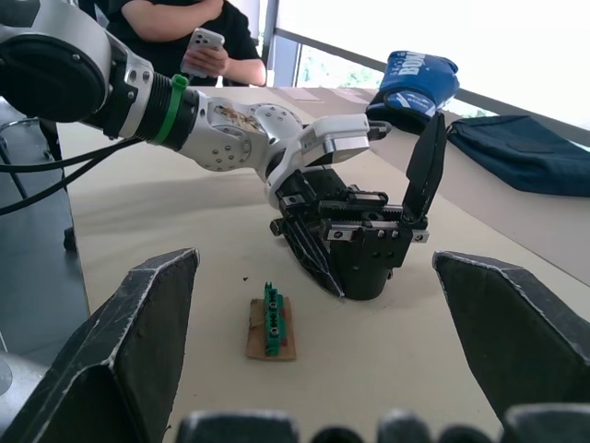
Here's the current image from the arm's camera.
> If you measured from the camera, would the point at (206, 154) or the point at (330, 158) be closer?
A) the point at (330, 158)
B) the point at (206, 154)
A
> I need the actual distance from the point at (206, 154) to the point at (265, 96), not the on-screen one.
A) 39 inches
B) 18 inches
B
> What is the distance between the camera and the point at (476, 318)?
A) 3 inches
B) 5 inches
A
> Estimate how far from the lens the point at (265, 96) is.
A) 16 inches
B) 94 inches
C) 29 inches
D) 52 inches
C
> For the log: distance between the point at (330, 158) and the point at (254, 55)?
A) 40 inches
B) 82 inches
A
